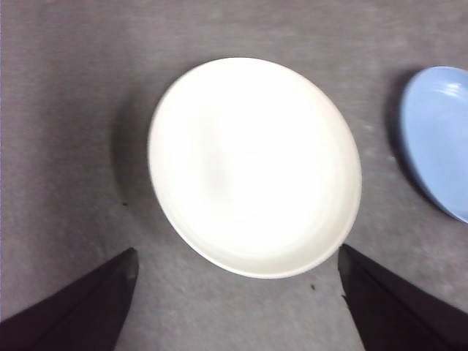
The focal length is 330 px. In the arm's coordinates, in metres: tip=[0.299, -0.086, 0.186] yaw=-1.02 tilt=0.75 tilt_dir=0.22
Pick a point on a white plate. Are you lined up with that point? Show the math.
White plate: at (256, 168)
Spot straight below the gripper: (182, 277)
Offset right in the image ~ 0.065 m
Offset up in the image ~ 0.101 m
Image right, in the arm's axes = (cos(yaw), sin(yaw)) = (cos(-1.02), sin(-1.02)) = (0.523, -0.852)
Image up, in the arm's axes = (-sin(yaw), cos(yaw)) = (0.852, 0.523)
Move = offset right * image right + offset up * image up = 0.065 * (0.523, -0.852) + 0.101 * (0.852, 0.523) = (0.120, -0.003) m
Goal = tip + move = (0.299, -0.086) + (0.120, -0.003) = (0.419, -0.089) m
Length of the move = sqrt(0.120**2 + (-0.003)**2) = 0.120 m
Lined up (within 0.02 m)? 0.120 >= 0.02, so no
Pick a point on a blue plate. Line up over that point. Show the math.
Blue plate: at (434, 104)
Spot straight below the gripper: (182, 277)
Offset right in the image ~ 0.304 m
Offset up in the image ~ 0.211 m
Image right, in the arm's axes = (cos(yaw), sin(yaw)) = (cos(-1.02), sin(-1.02)) = (0.523, -0.852)
Image up, in the arm's axes = (-sin(yaw), cos(yaw)) = (0.852, 0.523)
Move = offset right * image right + offset up * image up = 0.304 * (0.523, -0.852) + 0.211 * (0.852, 0.523) = (0.339, -0.149) m
Goal = tip + move = (0.299, -0.086) + (0.339, -0.149) = (0.638, -0.235) m
Length of the move = sqrt(0.339**2 + (-0.149)**2) = 0.370 m
Lined up to begin with (within 0.02 m)? 0.370 >= 0.02, so no
